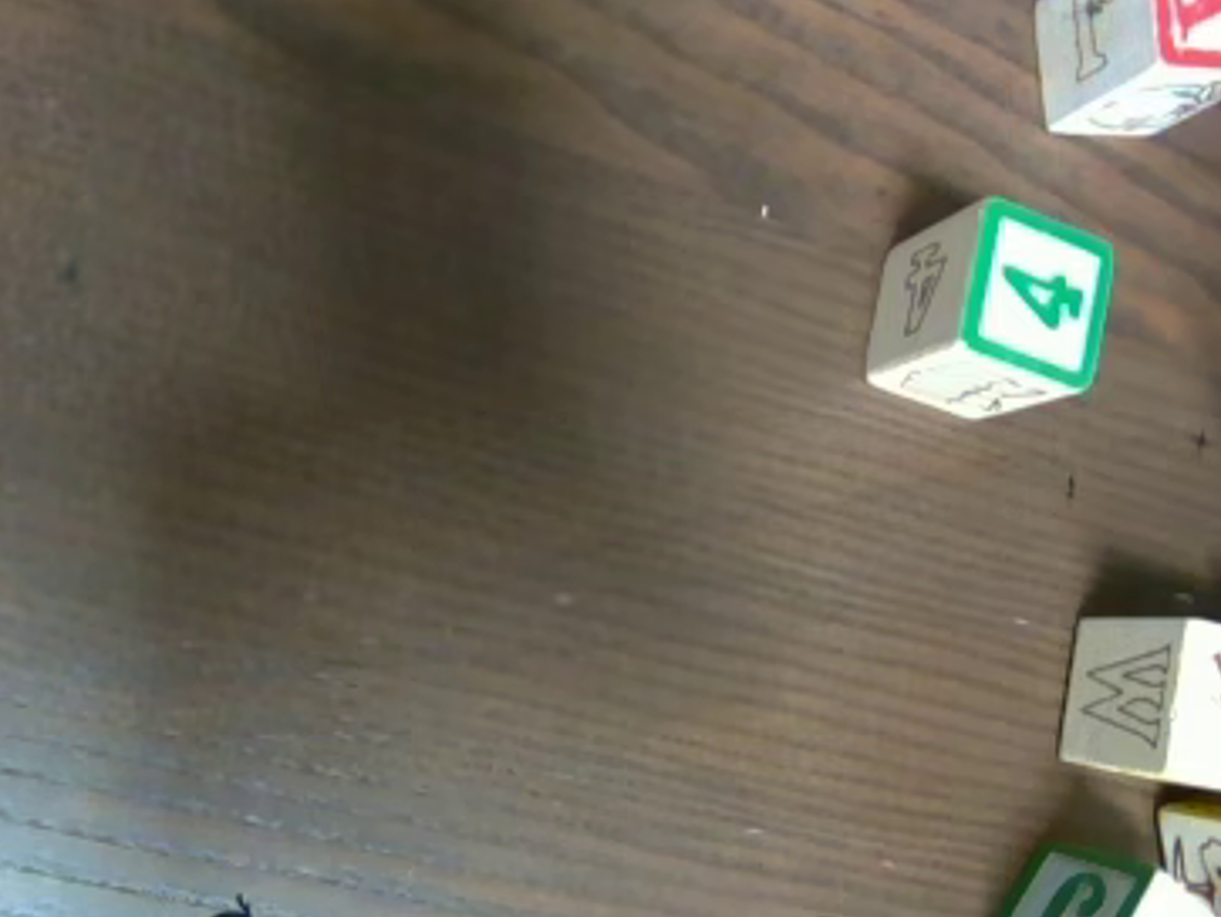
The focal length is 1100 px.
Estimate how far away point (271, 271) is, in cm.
18.7
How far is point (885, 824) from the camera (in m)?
0.217
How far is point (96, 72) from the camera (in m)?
0.180
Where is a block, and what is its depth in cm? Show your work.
Pixel: (996, 284)
Opposite edges: (880, 288), (1102, 331)
Span in pixels = √((1102 - 880)² + (331 - 288)²) = 226 px
Actual span ≈ 4.1 cm
Distance from the camera = focal length × actual span / span in pixels = 1100 × 4.1 / 226 = 20.0 cm
